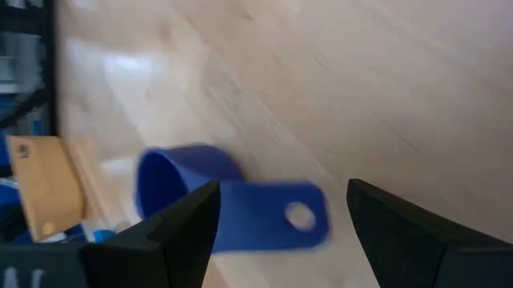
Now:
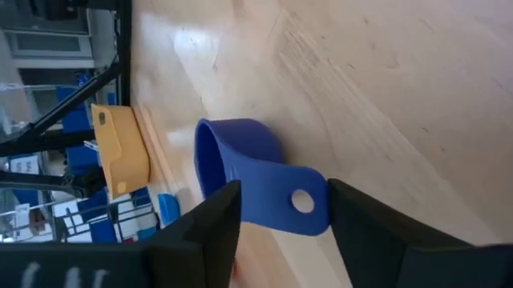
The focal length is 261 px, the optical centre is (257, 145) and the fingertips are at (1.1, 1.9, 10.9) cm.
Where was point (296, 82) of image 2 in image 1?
[223, 111]
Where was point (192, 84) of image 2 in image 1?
[125, 112]
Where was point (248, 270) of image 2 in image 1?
out of view
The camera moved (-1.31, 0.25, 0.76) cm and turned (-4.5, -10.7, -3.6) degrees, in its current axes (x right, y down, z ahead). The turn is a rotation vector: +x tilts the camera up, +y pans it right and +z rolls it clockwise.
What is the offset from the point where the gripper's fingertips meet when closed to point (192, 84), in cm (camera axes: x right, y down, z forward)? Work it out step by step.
Same point in image 1: (125, 112)
Lens distortion: small
With the camera's turn undone = (125, 112) rotated by (4.5, 10.7, 3.6) degrees = (183, 88)
Disparity in x = 183 - 192 = -9 px, too small to triangulate
Depth ≈ 29.3 cm
Right of the camera = (x - centre x) * depth / focal length = (192 - 257) * 29.3 / 261 = -7.3 cm
Down from the camera = (y - centre y) * depth / focal length = (84 - 145) * 29.3 / 261 = -6.8 cm
From the fingertips = (right, down, depth) - fingertips = (-7.3, -6.8, 29.3) - (1.1, 1.9, 10.9) = (-8.4, -8.7, 18.4) cm
Would closing now pinch that exact spot? no
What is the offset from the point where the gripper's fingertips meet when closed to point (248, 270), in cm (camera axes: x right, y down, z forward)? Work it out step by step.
Same point in image 1: out of view, so can't triangulate
Depth ≈ 26.1 cm
Right of the camera = (x - centre x) * depth / focal length = (248 - 257) * 26.1 / 261 = -0.9 cm
Down from the camera = (y - centre y) * depth / focal length = (270 - 145) * 26.1 / 261 = 12.5 cm
From the fingertips = (right, down, depth) - fingertips = (-0.9, 12.5, 26.1) - (1.1, 1.9, 10.9) = (-2.0, 10.6, 15.2) cm
Would closing now pinch that exact spot? no
